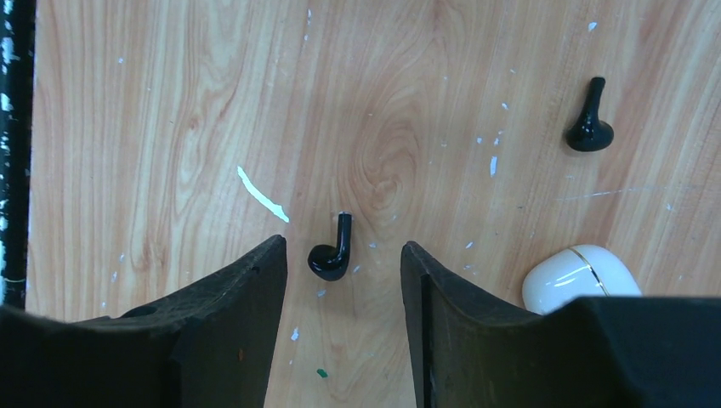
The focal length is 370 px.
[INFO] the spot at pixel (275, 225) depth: 17.2 cm
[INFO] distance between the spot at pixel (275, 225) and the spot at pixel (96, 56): 10.9 cm
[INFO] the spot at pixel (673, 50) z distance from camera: 15.3 cm
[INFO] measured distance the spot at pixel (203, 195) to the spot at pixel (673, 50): 21.6 cm
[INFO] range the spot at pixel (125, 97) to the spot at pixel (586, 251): 21.4 cm
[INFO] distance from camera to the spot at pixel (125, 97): 16.3 cm
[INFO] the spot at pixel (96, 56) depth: 16.0 cm
